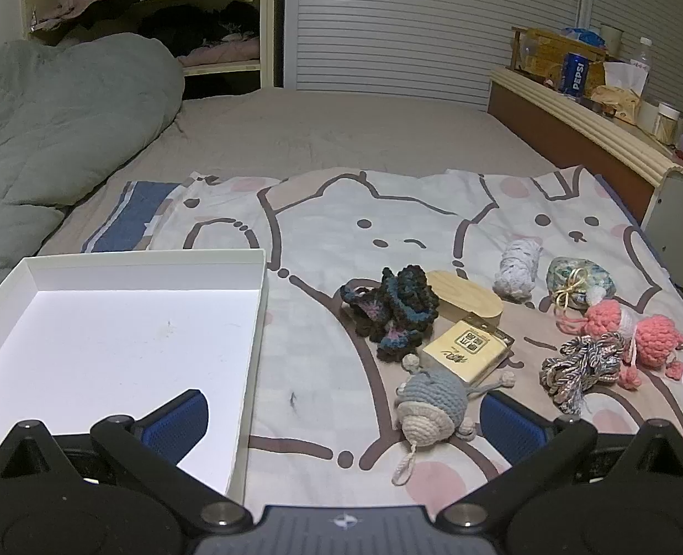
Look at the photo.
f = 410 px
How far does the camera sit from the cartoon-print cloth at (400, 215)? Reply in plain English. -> The cartoon-print cloth at (400, 215) sits about 54.8 centimetres away.
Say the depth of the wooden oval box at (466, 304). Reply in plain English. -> Maybe 38.8 centimetres.
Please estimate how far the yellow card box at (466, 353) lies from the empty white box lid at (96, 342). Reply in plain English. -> Straight line: 34.4 centimetres.
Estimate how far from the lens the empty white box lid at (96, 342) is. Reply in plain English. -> About 35.0 centimetres.
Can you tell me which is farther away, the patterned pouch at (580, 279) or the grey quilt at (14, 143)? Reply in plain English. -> The grey quilt is the more distant one.
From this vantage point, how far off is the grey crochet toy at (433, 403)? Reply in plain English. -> Maybe 27.3 centimetres.
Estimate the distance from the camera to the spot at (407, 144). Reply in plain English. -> 79.1 centimetres from the camera.
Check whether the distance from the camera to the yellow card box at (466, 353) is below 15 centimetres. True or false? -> False.
